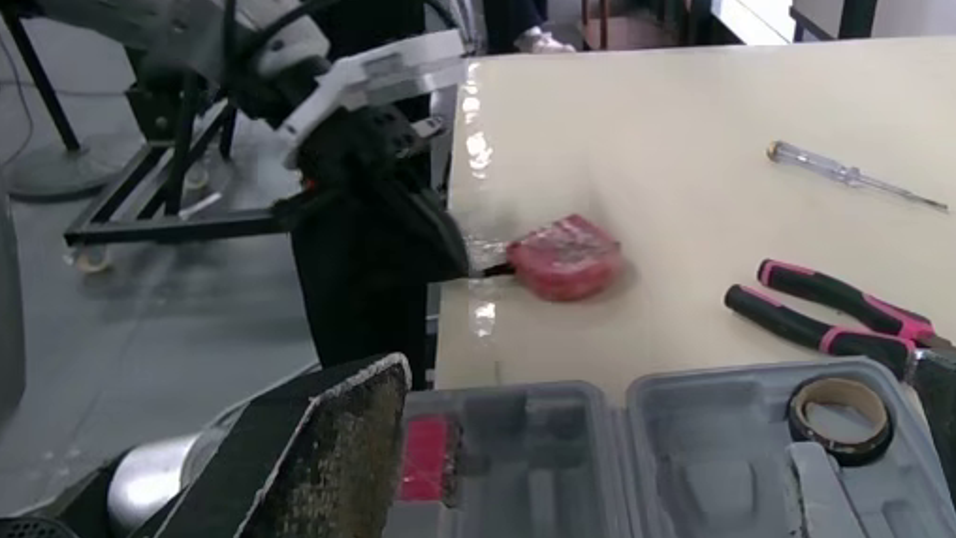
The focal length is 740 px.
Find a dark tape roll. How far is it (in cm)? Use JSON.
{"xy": [821, 392], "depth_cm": 32.0}
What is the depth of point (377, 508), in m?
0.09
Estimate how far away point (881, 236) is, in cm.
44.8
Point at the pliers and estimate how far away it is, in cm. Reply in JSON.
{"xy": [900, 332], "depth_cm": 36.5}
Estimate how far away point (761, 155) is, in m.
0.54
